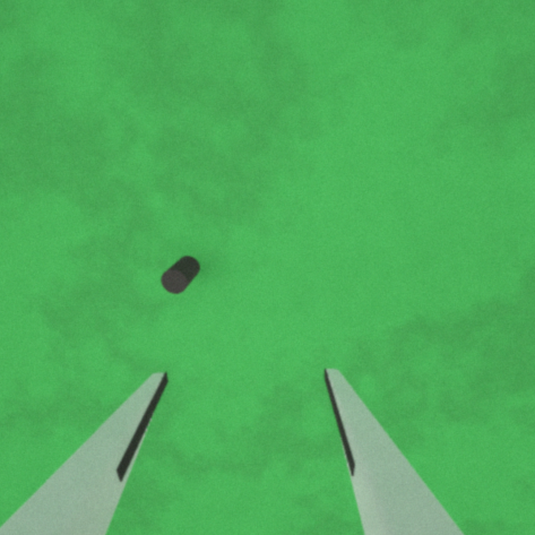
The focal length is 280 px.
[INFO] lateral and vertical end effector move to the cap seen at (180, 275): left 1.9 inches / up 0.6 inches
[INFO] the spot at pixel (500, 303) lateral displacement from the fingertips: right 7.5 inches
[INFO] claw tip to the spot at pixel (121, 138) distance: 6.8 inches
